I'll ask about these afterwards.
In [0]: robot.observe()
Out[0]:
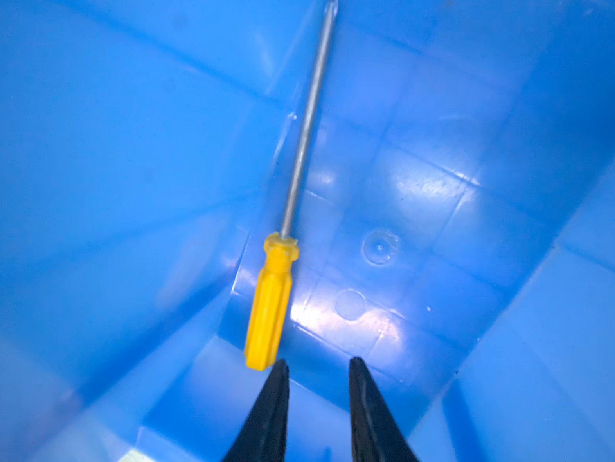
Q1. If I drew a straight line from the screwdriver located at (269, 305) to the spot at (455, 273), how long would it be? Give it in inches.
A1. 3.6

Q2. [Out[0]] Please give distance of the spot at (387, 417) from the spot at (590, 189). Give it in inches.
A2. 4.7

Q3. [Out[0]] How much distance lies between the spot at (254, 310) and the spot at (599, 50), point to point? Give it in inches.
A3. 6.8

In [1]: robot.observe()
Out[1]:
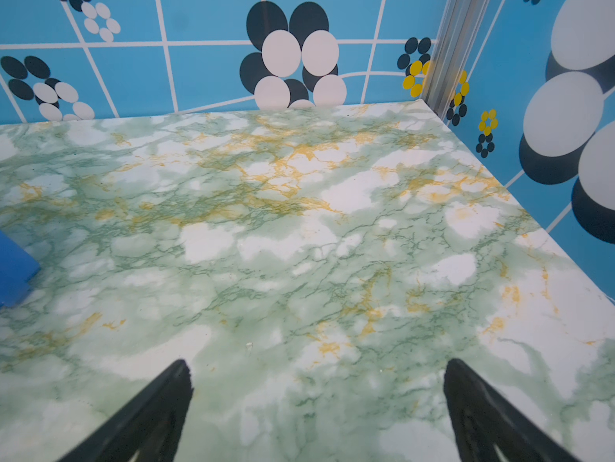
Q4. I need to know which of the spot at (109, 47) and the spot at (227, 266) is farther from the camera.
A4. spot at (109, 47)

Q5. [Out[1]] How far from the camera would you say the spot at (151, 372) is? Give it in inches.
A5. 6.4

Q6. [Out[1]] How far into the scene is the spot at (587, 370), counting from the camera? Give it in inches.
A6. 6.8

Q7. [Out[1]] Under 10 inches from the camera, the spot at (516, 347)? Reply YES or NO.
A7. YES

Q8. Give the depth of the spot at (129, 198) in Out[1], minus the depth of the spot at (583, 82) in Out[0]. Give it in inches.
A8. 6.2

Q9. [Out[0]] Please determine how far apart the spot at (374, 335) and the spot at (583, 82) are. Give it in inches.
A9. 5.3

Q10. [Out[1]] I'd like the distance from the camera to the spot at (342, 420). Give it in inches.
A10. 6.0

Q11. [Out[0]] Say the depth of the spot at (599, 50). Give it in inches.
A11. 3.7

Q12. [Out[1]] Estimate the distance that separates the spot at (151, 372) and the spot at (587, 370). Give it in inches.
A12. 10.9

